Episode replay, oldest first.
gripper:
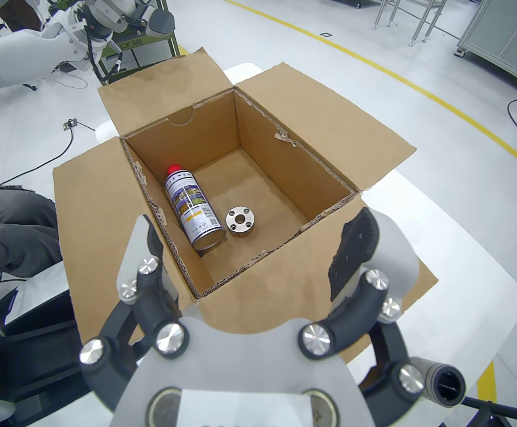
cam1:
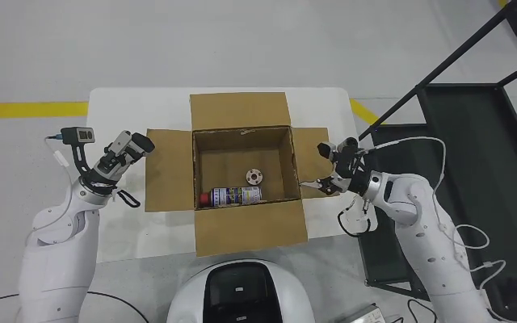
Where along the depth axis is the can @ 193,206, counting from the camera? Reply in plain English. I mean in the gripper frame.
The camera is 35.0 cm from the can @ 193,206.
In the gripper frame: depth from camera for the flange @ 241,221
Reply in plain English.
39.4 cm from the camera.
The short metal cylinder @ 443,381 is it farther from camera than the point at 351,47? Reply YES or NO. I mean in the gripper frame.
NO
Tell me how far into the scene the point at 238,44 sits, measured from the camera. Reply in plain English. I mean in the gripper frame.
About 214.5 cm.
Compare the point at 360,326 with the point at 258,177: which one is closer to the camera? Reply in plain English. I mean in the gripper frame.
Closer: the point at 360,326
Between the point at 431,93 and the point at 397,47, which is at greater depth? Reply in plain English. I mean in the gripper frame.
The point at 397,47 is the farther one.
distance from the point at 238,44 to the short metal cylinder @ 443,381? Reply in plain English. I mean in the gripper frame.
The distance is about 287.7 cm.
